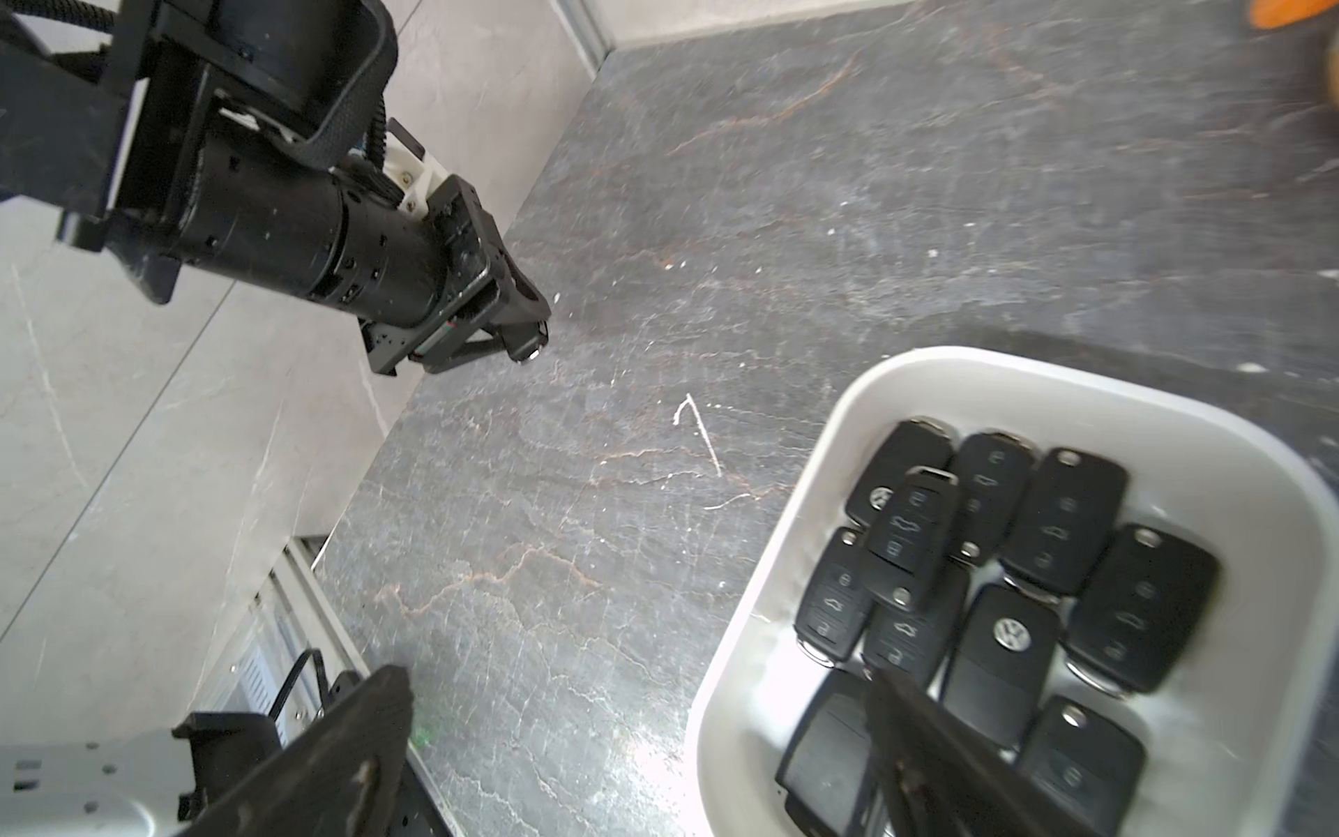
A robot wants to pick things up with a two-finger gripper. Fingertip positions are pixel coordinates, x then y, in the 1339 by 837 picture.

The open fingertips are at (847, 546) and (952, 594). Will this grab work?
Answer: Yes

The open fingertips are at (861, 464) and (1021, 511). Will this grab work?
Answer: No

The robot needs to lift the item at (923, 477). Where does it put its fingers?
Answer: [[904, 459], [914, 631]]

